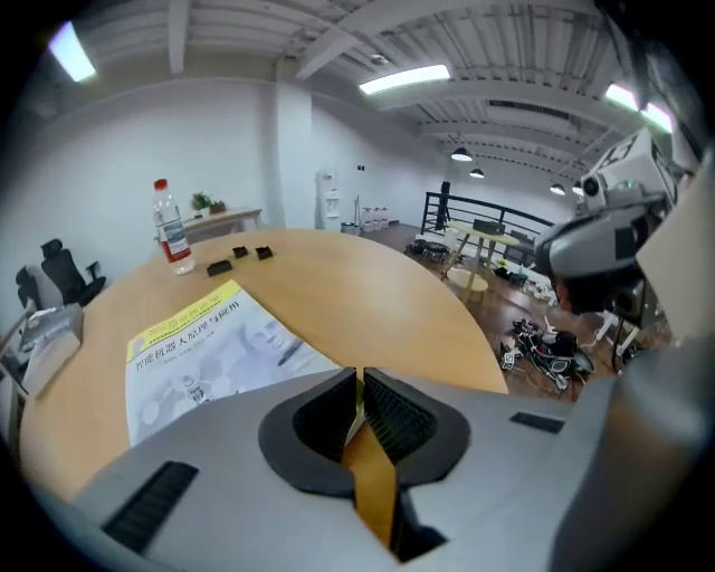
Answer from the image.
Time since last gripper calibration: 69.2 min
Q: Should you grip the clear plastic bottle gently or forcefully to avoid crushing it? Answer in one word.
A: Gently
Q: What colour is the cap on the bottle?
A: The bottle's cap is red.
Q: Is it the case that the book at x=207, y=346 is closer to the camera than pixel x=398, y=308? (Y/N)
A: Y
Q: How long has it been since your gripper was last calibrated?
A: It has been 69.2 minutes since my gripper was last calibrated.
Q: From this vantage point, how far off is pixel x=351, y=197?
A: about 328 centimetres
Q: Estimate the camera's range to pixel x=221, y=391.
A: about 10 centimetres
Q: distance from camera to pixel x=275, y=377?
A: about 12 centimetres
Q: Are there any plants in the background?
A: Yes, there are green plants in the background by the wall.
